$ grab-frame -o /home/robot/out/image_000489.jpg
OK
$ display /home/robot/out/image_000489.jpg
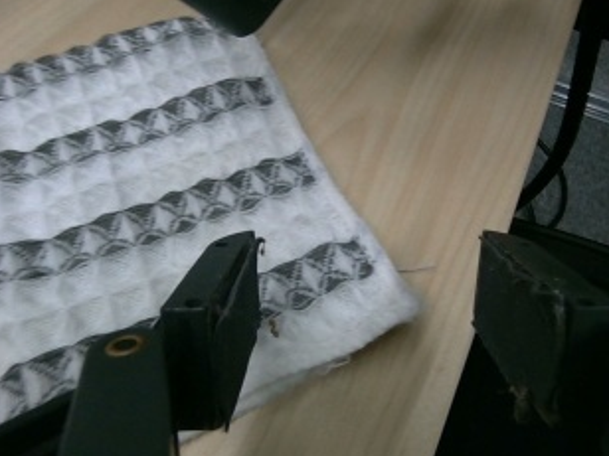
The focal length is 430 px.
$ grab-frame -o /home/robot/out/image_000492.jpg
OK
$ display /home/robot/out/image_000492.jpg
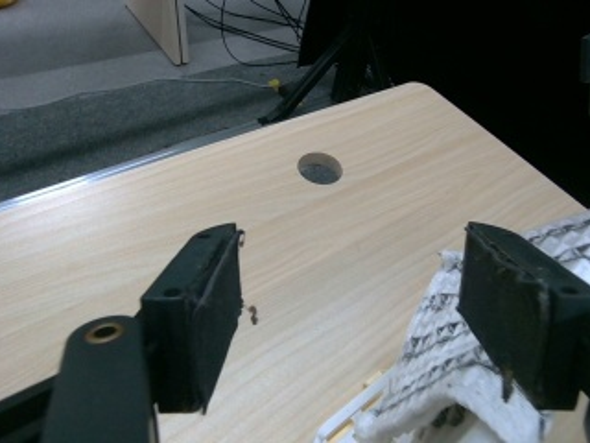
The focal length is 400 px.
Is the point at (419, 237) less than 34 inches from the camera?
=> yep
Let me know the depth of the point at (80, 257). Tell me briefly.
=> It's about 13.2 inches away.
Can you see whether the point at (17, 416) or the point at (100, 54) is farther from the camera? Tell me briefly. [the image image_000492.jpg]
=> The point at (100, 54) sits farther back.
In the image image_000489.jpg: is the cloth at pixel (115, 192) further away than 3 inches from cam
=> yep
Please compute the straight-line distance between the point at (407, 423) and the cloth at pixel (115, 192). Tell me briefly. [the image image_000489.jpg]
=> Just about 4.4 inches.
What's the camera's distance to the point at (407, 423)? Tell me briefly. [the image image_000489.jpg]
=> About 4.3 inches from the camera.
